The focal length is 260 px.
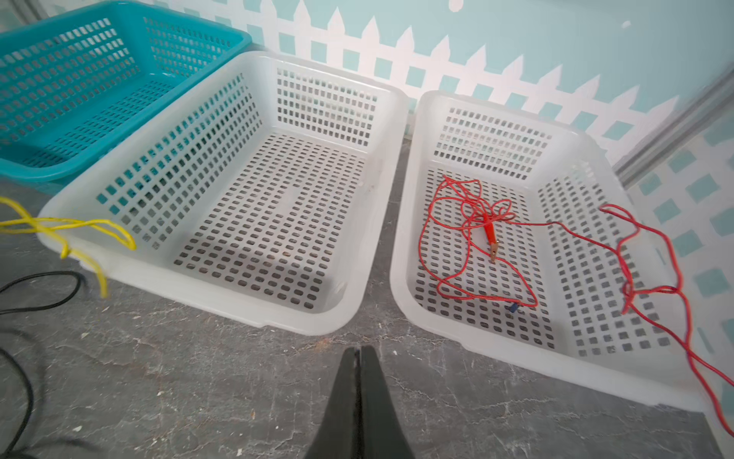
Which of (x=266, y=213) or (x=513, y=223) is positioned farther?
(x=513, y=223)

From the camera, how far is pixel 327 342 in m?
0.273

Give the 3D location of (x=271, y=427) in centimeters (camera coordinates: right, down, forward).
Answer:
(-7.9, 17.3, 22.8)

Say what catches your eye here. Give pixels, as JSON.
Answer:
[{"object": "red cable", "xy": [468, 222]}]

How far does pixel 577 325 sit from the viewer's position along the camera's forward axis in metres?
0.295

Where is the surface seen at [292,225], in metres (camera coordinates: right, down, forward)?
(-0.090, 0.008, 0.342)

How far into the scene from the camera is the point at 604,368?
19.1 cm

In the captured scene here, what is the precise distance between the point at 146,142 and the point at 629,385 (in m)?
0.461

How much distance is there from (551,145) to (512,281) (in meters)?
0.222

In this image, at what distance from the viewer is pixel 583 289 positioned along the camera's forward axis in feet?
0.997

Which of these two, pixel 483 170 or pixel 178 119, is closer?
pixel 178 119

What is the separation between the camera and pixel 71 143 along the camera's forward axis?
0.379 metres

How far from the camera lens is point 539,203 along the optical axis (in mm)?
418

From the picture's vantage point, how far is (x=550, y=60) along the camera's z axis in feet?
1.307

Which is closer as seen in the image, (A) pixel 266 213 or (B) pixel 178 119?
(B) pixel 178 119

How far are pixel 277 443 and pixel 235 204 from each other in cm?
25.6

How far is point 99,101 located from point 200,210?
0.308 m

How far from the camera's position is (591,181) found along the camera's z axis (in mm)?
348
